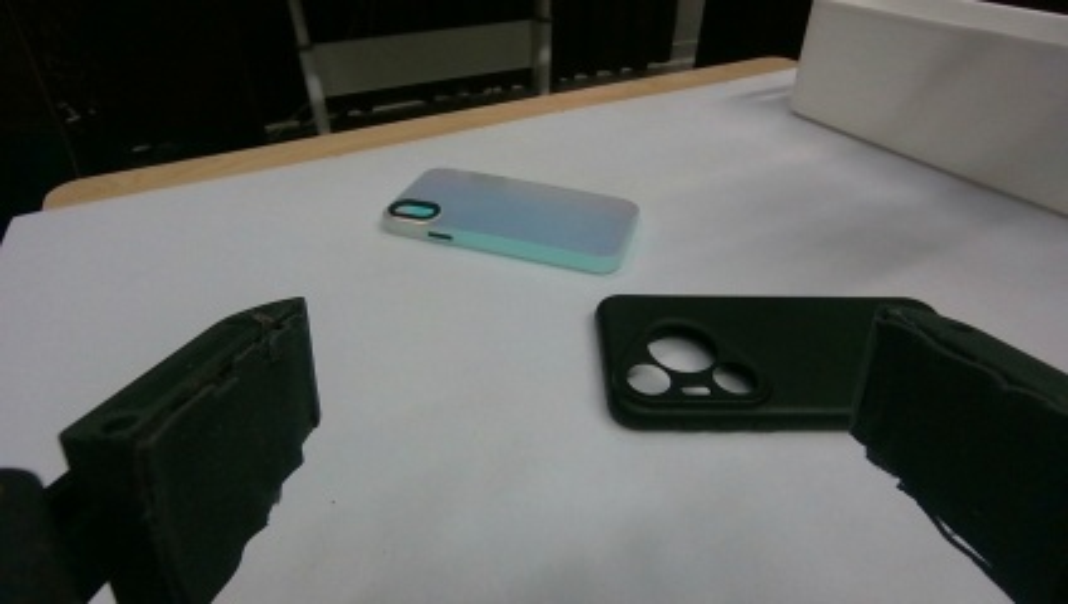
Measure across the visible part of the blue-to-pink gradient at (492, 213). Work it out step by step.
Real span ≈ 14.5 cm
Edge pixels: (402, 195), (632, 241)
Apparent span = √((632 - 402)² + (241 - 195)²) = 235 px
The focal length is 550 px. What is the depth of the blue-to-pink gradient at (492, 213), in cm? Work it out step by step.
Depth = focal length · real span / apparent span = 550 · 14.5 / 235 = 33.9 cm
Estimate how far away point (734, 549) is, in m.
0.178
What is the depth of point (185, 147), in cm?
168.3
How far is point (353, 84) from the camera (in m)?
1.665
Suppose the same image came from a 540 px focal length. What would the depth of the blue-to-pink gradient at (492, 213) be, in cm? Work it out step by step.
Depth = focal length · real span / apparent span = 540 · 14.5 / 235 = 33.3 cm
